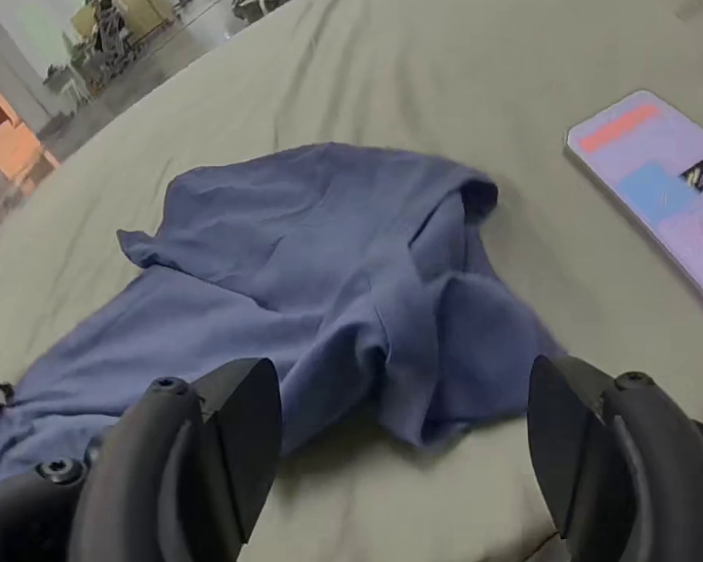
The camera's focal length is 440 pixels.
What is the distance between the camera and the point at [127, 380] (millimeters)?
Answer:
~317 mm
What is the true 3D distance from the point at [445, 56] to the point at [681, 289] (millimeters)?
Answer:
~324 mm
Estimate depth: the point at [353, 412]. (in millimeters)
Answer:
~222 mm
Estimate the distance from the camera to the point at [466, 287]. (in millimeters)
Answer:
~196 mm
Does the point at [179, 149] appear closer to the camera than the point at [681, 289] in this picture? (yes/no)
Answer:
no
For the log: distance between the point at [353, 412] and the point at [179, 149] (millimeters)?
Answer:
~510 mm
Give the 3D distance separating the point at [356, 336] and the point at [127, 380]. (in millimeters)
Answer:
~222 mm
